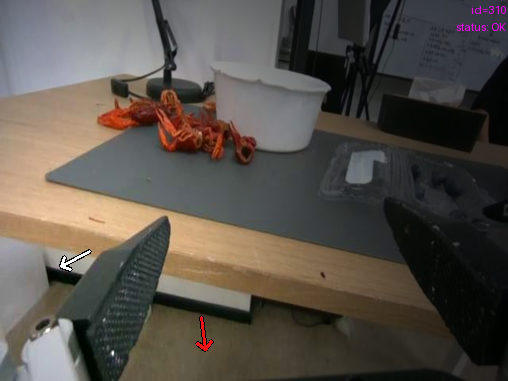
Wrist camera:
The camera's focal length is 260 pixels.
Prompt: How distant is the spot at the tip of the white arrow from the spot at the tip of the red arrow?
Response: 77.0 cm

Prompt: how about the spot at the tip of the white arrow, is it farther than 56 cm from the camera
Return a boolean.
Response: True

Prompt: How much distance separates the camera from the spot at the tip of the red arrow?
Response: 103.5 cm

